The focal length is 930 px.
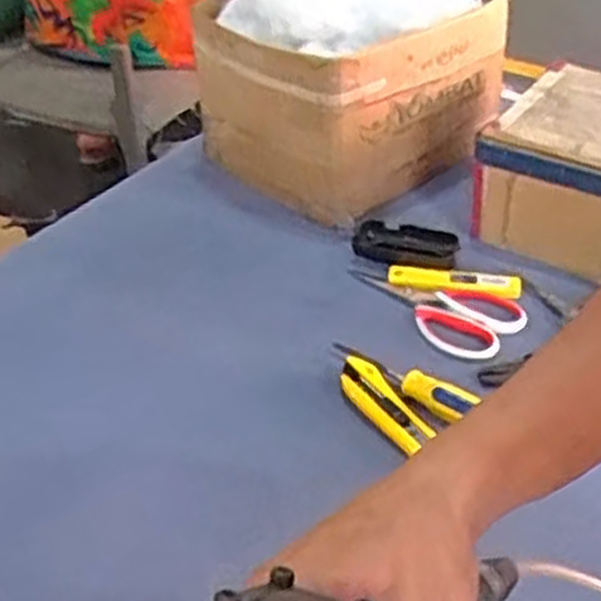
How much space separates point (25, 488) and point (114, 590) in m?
0.134

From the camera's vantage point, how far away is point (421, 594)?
12.33 inches

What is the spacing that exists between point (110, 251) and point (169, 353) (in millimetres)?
206

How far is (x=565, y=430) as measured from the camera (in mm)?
375

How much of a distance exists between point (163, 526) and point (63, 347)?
271 millimetres

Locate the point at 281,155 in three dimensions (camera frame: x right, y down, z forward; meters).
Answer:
(-0.021, -0.164, 1.063)

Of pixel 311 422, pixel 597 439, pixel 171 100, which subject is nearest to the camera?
pixel 597 439

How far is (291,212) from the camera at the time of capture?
108.6 cm

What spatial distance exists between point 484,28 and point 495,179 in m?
0.200

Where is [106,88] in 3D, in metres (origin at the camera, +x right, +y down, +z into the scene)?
(-0.447, -0.491, 2.224)

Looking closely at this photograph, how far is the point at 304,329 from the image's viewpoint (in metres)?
0.902

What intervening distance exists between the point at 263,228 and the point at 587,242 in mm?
359

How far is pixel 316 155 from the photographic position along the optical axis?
1021mm

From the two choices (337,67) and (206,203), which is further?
(206,203)

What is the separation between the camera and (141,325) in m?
0.944

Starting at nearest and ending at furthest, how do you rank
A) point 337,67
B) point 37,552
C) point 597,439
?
point 597,439 < point 37,552 < point 337,67

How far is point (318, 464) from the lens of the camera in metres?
0.768

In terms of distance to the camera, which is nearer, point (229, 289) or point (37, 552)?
point (37, 552)

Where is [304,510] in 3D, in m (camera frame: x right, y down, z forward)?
(0.003, 0.165, 0.730)

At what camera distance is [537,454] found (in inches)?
14.55

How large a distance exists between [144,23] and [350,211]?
116.9cm

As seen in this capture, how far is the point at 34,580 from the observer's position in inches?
26.38

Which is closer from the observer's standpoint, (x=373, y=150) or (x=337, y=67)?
(x=337, y=67)
